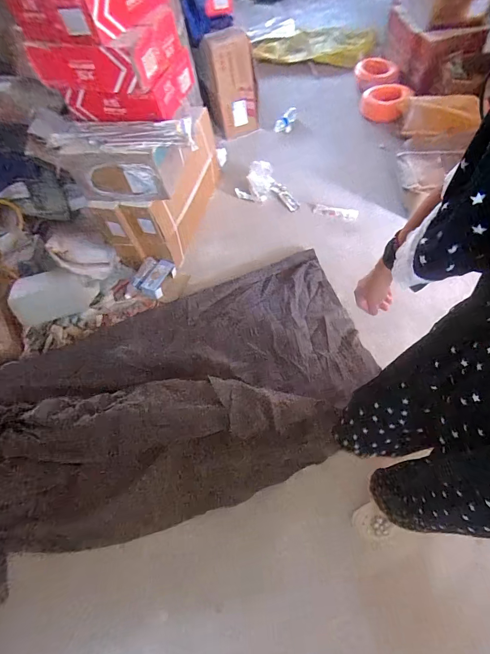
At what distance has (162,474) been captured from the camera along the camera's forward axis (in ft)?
4.026

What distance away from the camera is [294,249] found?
1675 mm

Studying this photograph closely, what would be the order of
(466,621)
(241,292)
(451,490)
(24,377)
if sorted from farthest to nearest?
(241,292)
(24,377)
(466,621)
(451,490)

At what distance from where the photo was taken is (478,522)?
493 mm

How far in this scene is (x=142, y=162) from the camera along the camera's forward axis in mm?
1207

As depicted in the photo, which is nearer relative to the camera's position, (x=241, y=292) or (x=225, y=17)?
(x=241, y=292)

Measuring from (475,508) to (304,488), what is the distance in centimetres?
77.3

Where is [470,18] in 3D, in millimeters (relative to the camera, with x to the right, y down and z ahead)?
(1213, -1659, 1711)

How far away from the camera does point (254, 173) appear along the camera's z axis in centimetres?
184.4

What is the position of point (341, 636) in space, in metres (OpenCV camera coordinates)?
(0.281, 0.881, 1.001)

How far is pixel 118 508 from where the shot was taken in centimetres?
121.4

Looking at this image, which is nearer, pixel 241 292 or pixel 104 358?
pixel 104 358

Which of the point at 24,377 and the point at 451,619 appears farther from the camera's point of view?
the point at 24,377

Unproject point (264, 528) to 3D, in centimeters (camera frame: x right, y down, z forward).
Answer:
(6.6, 66.2, 115.2)

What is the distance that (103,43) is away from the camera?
100.2 centimetres

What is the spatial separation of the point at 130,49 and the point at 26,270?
1.153 metres

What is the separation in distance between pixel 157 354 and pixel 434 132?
1.824m

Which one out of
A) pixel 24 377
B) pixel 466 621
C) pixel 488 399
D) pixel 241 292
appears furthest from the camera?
pixel 241 292

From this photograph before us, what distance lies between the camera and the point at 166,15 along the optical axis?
108.8 cm

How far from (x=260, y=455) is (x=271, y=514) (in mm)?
186

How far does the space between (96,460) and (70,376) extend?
1.081ft

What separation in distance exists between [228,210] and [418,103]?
126.6cm

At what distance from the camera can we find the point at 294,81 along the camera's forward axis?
2.309 m
